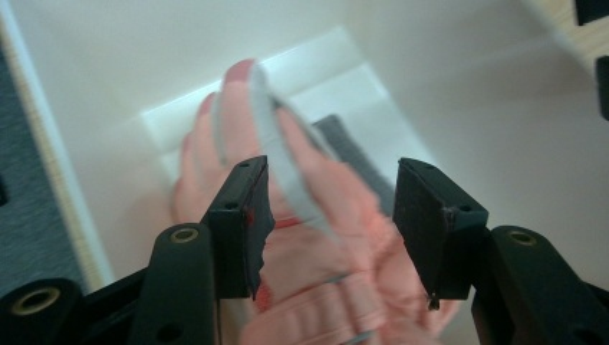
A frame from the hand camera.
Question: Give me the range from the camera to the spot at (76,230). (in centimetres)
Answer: 11.2

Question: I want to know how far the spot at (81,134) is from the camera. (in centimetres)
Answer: 14.2

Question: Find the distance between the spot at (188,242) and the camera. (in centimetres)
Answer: 6.7

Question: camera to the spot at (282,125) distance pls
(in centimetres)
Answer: 16.5

